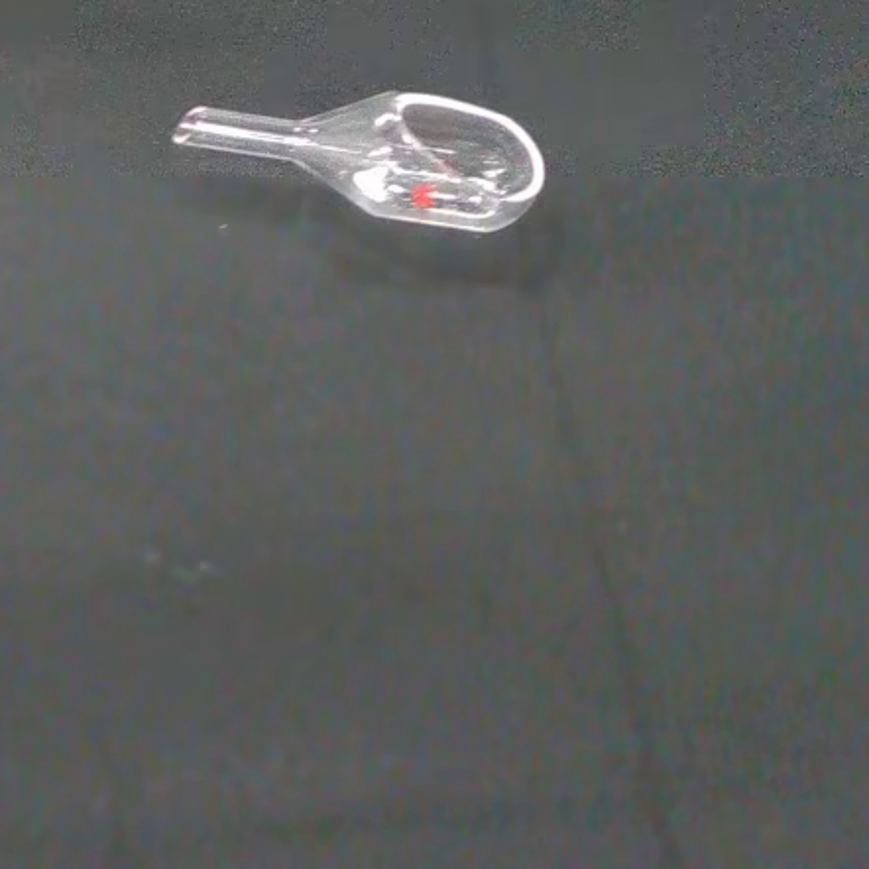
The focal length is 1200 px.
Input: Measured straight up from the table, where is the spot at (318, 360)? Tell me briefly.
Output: Its height is 0.0 inches.
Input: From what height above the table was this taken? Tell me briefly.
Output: It's 10.7 inches up.
